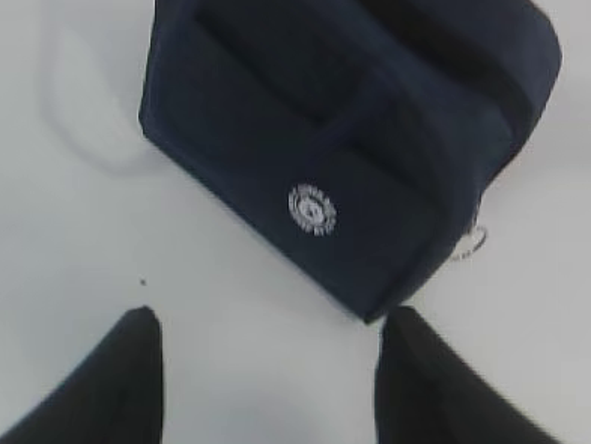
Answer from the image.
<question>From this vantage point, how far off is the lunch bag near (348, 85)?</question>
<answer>35.0 centimeters</answer>
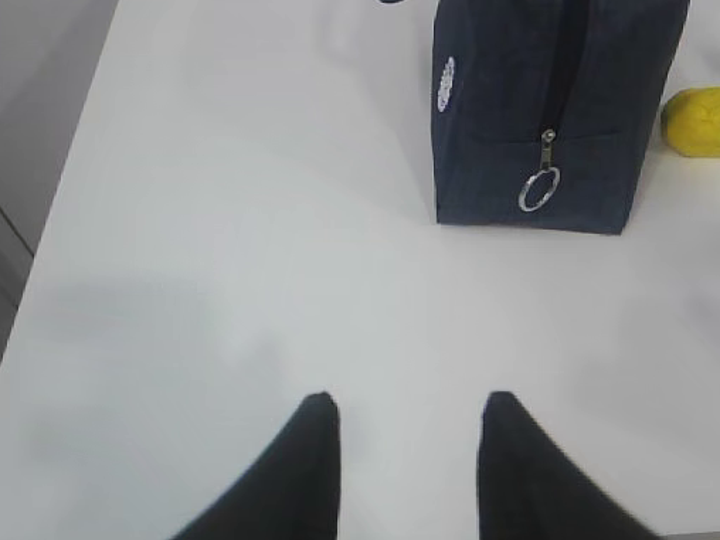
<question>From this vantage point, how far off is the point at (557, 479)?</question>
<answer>8.7 centimeters</answer>
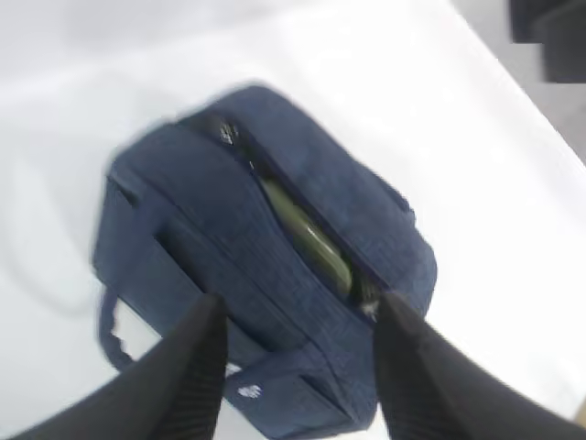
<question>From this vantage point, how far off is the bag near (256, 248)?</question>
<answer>23.5 centimeters</answer>
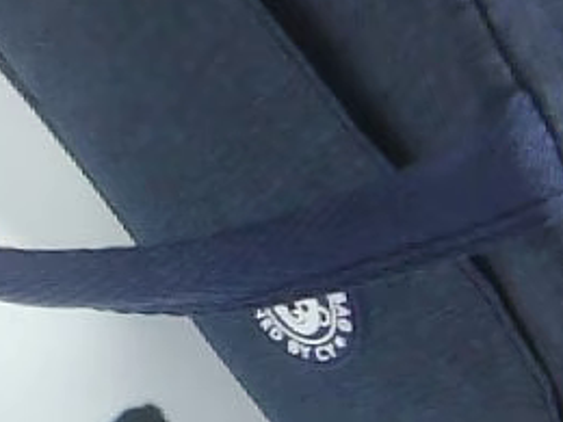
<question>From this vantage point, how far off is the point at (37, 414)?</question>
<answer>32.6 centimeters</answer>
